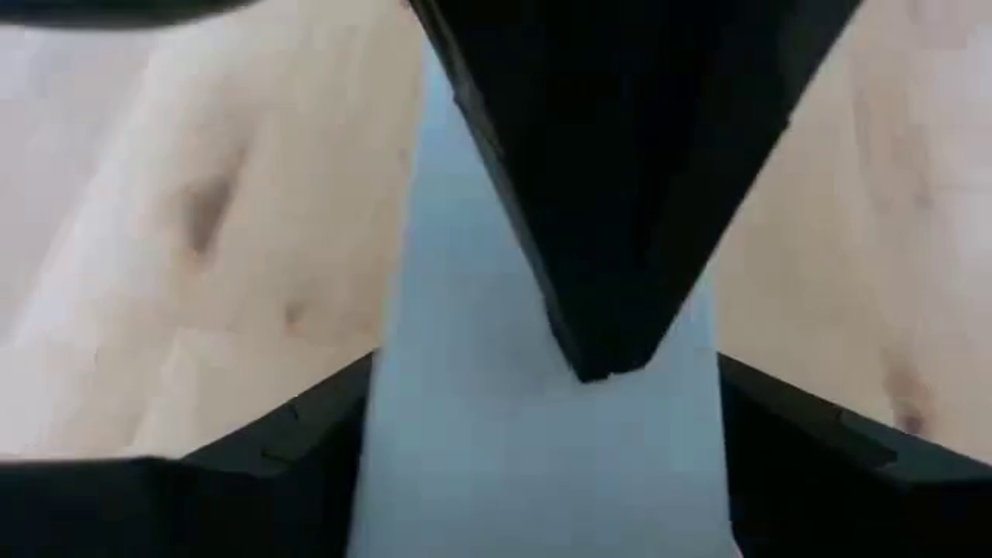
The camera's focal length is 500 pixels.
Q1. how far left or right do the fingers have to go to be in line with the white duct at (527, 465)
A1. left by 0.2 inches

